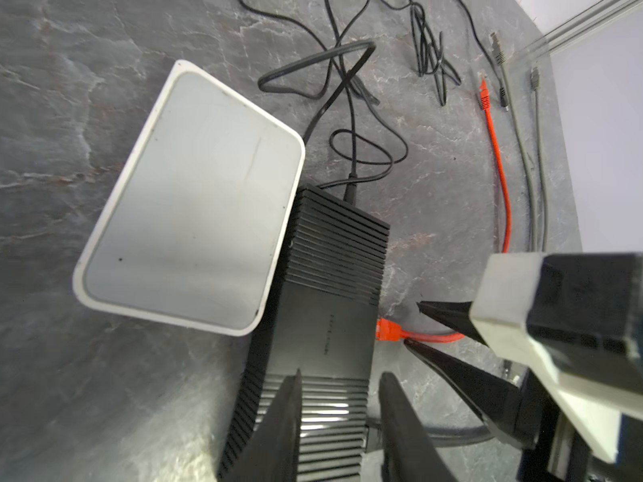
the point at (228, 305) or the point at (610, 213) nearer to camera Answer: The point at (228, 305).
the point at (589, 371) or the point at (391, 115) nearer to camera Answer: The point at (589, 371).
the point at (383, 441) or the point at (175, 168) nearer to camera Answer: The point at (383, 441).
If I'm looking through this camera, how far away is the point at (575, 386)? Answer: About 88 millimeters.
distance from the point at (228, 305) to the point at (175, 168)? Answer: About 59 millimeters.
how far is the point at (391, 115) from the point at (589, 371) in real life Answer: About 210 millimeters.
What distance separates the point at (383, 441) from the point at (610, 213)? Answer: About 710 millimeters.
